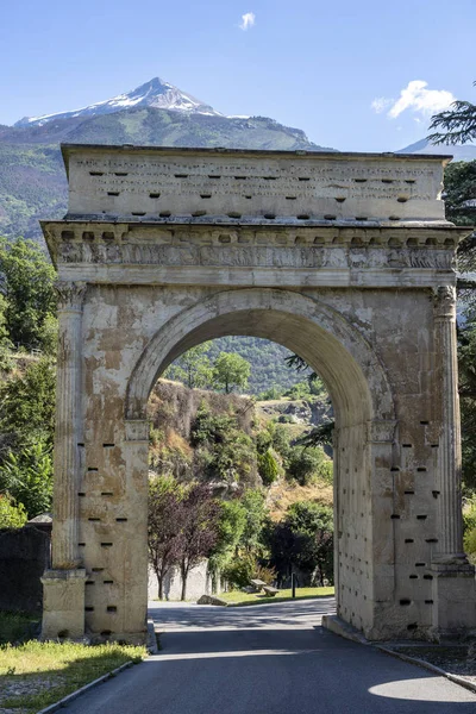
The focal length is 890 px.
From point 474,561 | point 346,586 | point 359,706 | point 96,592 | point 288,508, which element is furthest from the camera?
point 288,508

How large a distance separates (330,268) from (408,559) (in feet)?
18.1

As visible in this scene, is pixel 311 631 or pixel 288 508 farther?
pixel 288 508

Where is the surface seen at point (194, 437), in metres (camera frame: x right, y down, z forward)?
(-2.52, 4.66, 51.53)

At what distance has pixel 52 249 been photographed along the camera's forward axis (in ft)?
54.9

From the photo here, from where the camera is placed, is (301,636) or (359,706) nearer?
(359,706)

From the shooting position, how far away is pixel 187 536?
128 ft

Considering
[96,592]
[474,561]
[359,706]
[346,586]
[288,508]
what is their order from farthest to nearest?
[288,508]
[474,561]
[346,586]
[96,592]
[359,706]

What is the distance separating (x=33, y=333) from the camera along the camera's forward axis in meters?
52.8

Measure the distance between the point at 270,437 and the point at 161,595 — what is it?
20.9 m

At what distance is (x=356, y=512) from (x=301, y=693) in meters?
7.25

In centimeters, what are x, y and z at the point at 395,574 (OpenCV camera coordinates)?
(284, 391, 1597)

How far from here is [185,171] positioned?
16.8 meters

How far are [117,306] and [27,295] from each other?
1600 inches

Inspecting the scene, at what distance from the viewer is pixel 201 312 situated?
643 inches

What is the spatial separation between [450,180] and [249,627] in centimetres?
1275

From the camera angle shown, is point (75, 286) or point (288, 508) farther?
point (288, 508)

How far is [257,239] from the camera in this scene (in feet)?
54.0

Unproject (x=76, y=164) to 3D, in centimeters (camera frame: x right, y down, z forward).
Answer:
(-302, -360, 1662)

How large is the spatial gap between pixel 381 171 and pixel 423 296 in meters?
2.56

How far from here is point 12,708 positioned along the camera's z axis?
9391 mm

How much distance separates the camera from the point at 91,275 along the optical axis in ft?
52.7

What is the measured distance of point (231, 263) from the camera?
16.4 metres
